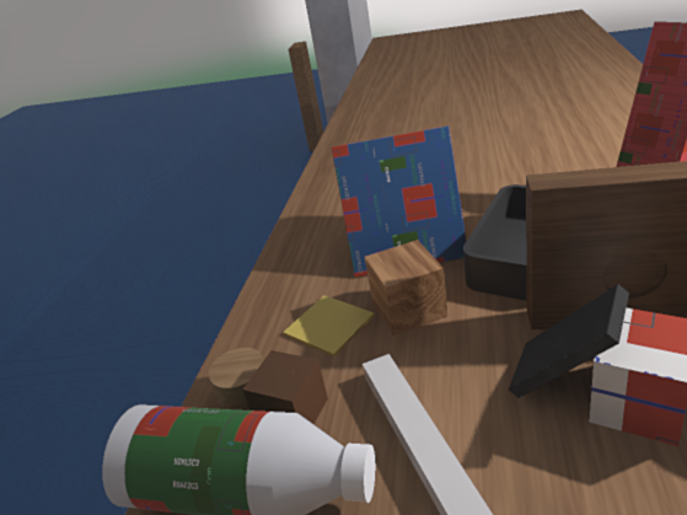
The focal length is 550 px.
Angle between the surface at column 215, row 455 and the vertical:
60 degrees
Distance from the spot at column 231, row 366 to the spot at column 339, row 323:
10.1 cm
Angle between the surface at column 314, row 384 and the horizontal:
90 degrees
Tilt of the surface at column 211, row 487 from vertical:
28 degrees
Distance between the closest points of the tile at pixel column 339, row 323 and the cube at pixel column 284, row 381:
4.1 cm
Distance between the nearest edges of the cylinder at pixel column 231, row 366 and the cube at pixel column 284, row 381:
0.9 cm
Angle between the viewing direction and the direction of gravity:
57 degrees
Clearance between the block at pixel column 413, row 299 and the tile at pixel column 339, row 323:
0.5 cm
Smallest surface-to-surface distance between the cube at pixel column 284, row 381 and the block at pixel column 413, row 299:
8.0 cm
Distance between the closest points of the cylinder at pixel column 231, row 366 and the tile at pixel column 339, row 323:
4.1 cm
